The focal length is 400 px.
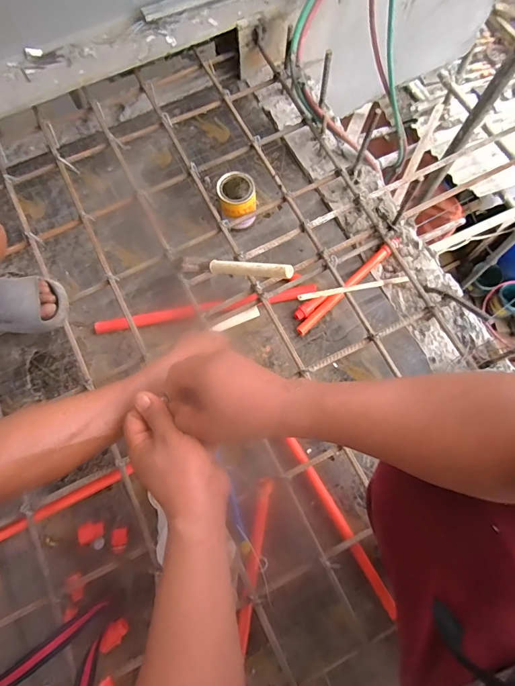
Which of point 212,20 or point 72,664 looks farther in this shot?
point 212,20

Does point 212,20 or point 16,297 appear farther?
point 212,20

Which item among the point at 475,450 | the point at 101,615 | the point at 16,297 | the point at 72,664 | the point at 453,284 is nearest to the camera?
the point at 475,450

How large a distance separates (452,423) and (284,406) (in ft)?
0.468

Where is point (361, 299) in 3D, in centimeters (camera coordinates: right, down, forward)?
(24.0, -10.0, 91.5)

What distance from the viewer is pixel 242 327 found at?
880 mm

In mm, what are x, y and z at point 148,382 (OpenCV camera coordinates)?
(-127, 46, 462)

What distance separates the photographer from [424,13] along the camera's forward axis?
1.253 meters

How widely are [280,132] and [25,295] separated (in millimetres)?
742

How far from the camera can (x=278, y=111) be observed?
1.075m

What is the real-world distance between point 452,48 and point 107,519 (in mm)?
1871

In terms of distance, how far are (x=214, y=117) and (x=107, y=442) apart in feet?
3.236

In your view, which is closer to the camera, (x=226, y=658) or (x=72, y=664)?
(x=226, y=658)

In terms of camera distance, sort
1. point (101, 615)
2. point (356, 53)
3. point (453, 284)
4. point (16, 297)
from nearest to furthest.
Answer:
point (101, 615) → point (16, 297) → point (453, 284) → point (356, 53)

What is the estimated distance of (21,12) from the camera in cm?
90.8

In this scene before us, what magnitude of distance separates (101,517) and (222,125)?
3.365 feet

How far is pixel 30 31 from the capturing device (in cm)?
93.6

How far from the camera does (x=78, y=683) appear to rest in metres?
0.638

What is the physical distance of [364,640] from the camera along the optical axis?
65.3 centimetres

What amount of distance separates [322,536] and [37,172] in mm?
1106

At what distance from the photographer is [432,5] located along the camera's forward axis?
1.228m

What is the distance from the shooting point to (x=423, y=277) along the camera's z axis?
2.988 feet

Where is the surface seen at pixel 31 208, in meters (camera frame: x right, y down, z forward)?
(-0.568, -0.338, 0.993)
